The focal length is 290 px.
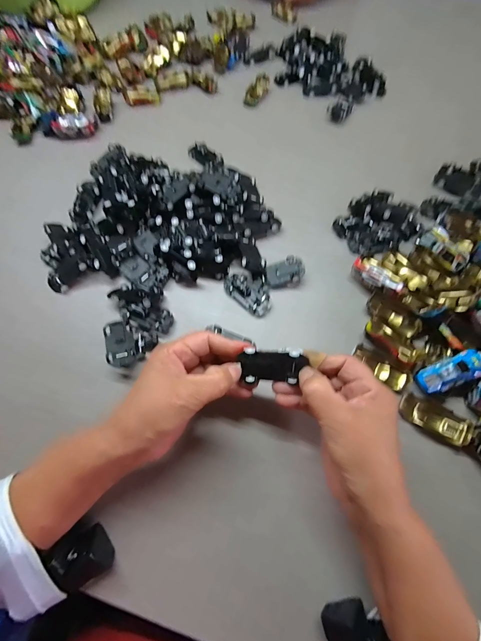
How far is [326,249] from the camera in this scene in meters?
0.467

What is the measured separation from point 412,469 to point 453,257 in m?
0.252

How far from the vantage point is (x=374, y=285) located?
1.112 ft

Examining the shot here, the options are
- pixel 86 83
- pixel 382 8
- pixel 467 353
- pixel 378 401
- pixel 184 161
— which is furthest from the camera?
pixel 382 8

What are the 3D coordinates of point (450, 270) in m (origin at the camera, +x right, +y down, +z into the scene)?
(0.258, -0.062, 0.353)

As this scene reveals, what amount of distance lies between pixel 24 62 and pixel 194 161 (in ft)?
1.237

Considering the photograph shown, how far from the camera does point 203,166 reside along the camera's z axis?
17.54 inches

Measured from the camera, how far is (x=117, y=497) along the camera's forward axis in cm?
27.5

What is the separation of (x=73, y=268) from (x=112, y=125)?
29.9 cm

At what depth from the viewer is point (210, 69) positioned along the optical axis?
1.761 ft

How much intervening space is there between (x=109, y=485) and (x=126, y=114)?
1.883 ft

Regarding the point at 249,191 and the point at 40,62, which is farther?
the point at 40,62

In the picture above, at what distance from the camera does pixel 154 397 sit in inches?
8.95

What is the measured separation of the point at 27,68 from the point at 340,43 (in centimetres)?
57.6

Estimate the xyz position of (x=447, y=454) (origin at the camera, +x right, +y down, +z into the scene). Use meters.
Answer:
(0.205, 0.133, 0.285)

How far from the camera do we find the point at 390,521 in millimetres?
194

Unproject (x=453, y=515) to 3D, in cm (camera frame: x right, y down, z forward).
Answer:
(21.6, 19.8, 29.1)

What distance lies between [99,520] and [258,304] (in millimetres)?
266

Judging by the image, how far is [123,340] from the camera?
0.324m

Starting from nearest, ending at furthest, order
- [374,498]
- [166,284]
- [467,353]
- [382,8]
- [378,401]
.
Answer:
1. [374,498]
2. [378,401]
3. [467,353]
4. [166,284]
5. [382,8]

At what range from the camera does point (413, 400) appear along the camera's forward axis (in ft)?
0.984

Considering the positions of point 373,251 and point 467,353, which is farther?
point 373,251
